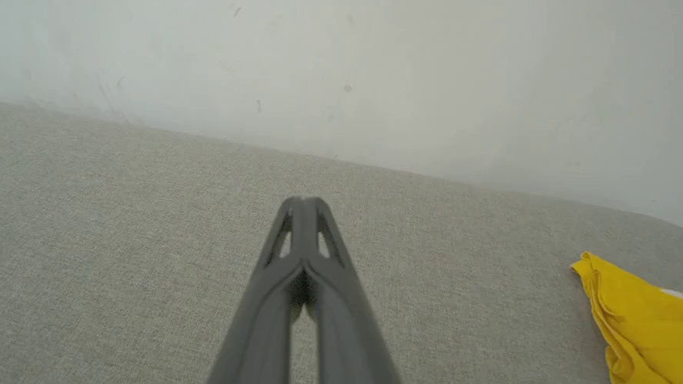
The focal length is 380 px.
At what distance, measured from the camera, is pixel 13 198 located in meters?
0.30

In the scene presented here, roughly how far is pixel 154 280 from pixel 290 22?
1.140ft

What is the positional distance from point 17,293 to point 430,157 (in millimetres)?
479

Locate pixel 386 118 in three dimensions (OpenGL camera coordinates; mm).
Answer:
(61, 100, -525)

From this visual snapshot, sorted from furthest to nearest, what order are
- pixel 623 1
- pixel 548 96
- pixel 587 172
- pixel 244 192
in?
pixel 587 172 > pixel 548 96 > pixel 623 1 > pixel 244 192

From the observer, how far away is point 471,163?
55.0cm

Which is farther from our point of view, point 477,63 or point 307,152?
point 307,152

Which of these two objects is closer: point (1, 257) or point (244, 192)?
point (1, 257)

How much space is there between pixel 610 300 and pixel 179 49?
0.54m

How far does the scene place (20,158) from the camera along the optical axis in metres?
0.34

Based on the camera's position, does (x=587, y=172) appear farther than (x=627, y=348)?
Yes

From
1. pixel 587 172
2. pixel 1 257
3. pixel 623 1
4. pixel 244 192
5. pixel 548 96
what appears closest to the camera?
pixel 1 257

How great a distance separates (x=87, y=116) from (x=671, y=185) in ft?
2.86

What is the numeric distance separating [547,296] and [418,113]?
0.28 metres

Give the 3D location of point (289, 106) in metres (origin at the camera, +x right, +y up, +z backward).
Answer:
(-0.075, 0.122, -0.534)

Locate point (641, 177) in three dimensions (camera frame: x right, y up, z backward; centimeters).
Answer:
(39.1, 2.0, -52.5)

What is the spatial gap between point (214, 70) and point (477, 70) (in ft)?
1.14

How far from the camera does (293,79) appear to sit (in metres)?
0.51

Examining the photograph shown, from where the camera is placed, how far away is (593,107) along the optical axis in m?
0.48

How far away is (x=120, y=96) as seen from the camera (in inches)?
22.25

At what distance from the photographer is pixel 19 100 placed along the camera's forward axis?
1.970 feet

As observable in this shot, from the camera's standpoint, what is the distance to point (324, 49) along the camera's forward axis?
1.560ft

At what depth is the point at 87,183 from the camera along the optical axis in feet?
1.07
